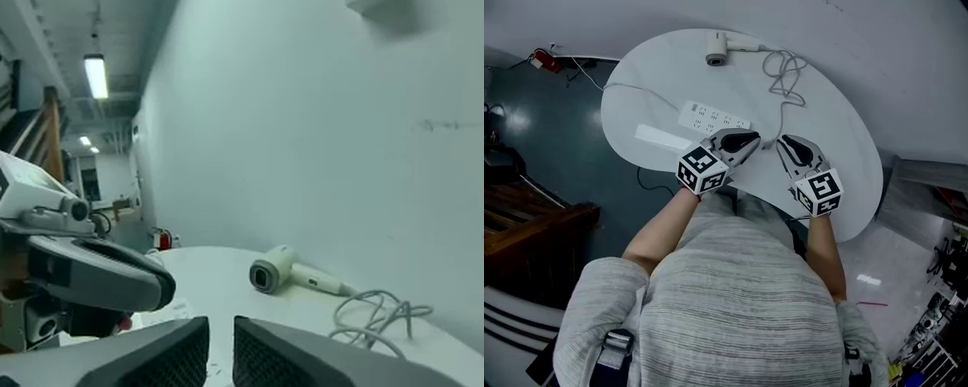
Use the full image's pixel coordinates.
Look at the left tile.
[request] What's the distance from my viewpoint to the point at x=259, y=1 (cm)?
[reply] 54.4 cm
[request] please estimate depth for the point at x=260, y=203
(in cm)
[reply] 69.4 cm
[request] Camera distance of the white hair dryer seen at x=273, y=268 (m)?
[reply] 0.419 m
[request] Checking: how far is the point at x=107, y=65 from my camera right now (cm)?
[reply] 228.9 cm
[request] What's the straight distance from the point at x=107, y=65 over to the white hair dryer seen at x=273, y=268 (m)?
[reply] 3.111 m
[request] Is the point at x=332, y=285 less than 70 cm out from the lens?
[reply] yes
